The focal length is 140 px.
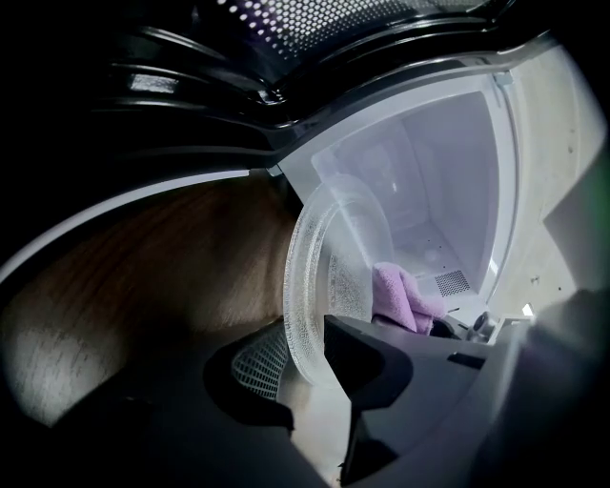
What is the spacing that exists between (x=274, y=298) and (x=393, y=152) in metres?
0.395

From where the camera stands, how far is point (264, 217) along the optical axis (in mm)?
122

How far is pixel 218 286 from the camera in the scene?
7.4 cm

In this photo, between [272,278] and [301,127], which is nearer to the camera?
[301,127]

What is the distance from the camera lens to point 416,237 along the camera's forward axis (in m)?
0.320

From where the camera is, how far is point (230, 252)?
0.087 meters

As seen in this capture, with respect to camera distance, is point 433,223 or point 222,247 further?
point 433,223

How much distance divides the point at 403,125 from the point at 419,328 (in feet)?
1.262

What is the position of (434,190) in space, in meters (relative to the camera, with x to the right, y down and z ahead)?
(0.309, -0.134, 0.263)

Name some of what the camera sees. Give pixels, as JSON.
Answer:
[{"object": "glass plate", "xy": [324, 256]}]

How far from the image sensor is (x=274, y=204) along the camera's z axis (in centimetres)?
14.0

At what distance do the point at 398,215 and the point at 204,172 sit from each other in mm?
439

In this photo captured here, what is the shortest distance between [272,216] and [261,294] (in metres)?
0.071

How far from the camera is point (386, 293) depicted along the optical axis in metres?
0.129

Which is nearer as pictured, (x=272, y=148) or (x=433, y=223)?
(x=272, y=148)

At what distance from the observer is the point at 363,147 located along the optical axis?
0.970 ft

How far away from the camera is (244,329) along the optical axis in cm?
8.0

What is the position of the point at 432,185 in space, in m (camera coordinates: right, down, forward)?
(0.303, -0.145, 0.261)
